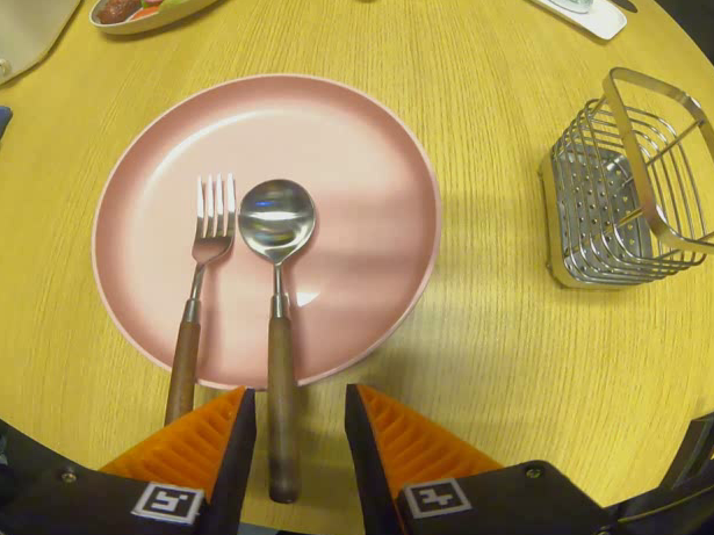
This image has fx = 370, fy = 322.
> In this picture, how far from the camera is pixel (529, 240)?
Approx. 8.9 inches
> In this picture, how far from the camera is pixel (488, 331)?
Approx. 8.6 inches
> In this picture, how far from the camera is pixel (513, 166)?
Approx. 9.2 inches
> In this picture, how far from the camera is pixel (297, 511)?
Approx. 7.7 inches
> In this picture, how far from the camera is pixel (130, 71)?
Approx. 10.2 inches
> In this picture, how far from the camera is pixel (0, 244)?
Approx. 9.2 inches
